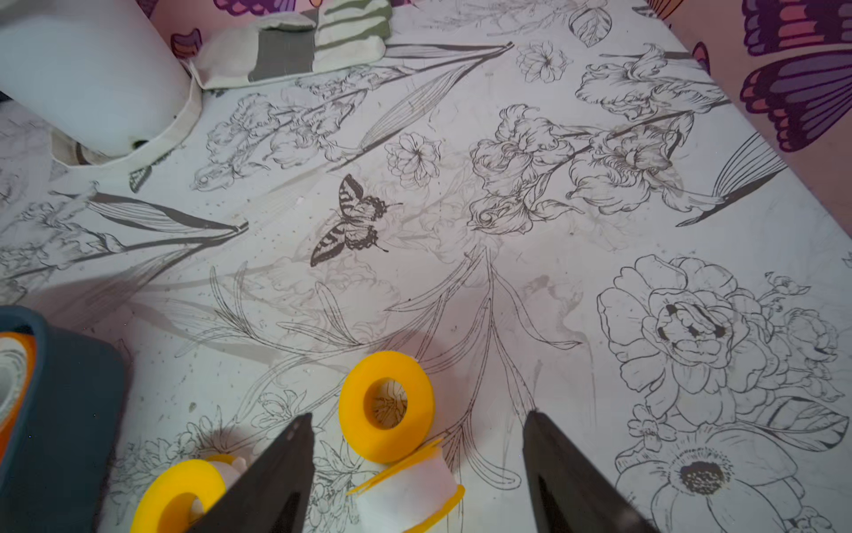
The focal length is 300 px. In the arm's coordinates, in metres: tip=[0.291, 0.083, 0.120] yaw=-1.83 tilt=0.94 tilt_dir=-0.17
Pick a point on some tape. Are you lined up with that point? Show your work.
Tape: at (383, 445)
Going straight down, the gripper lands at: (440, 428)
Gap right in the image ≈ -0.032 m
Gap up in the image ≈ -0.008 m
Image right, in the arm's axes = (cos(yaw), sin(yaw)) = (cos(-1.83), sin(-1.83)) = (-0.256, -0.967)
Image up, in the arm's axes = (-sin(yaw), cos(yaw)) = (0.967, -0.256)
Move = gap right × image right + gap up × image up = -0.032 × (-0.256, -0.967) + (-0.008) × (0.967, -0.256) = (0.000, 0.033) m
Target = tip + move = (0.291, 0.083) + (0.000, 0.033) = (0.291, 0.116) m
Distance to move = √(0.000² + 0.033²) = 0.033 m
Lined up (within 0.02 m)? 0.033 ≥ 0.02, so no
